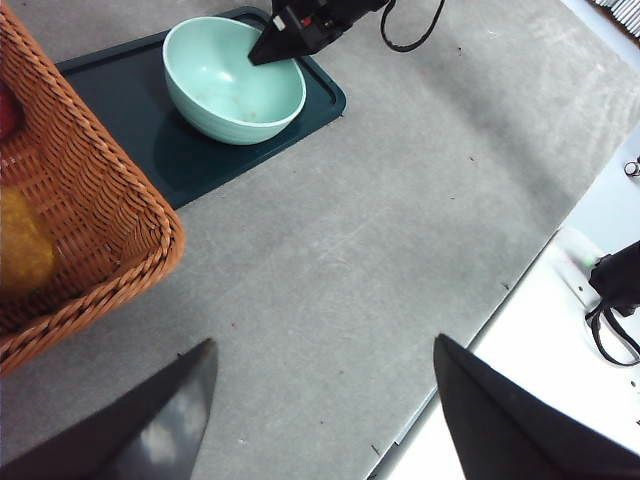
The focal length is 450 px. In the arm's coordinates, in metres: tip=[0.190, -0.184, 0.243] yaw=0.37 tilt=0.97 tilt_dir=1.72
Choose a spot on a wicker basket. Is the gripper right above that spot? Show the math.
Wicker basket: pixel (118, 235)
Where the gripper would land: (227, 461)
Offset right in the picture: about -0.096 m
Offset up in the picture: about 0.136 m
Picture right, in the arm's axes = (cos(yaw), sin(yaw)) = (cos(0.37), sin(0.37)) = (0.932, 0.362)
Picture up, in the arm's axes = (-sin(yaw), cos(yaw)) = (-0.362, 0.932)
Move = offset right * picture right + offset up * picture up = -0.096 * (0.932, 0.362) + 0.136 * (-0.362, 0.932) = (-0.139, 0.092) m
Goal = tip + move = (0.190, -0.184) + (-0.139, 0.092) = (0.051, -0.092) m
Distance to move = sqrt((-0.139)^2 + 0.092^2) = 0.167 m
Lined up (within 0.02 m)? 0.167 >= 0.02, so no
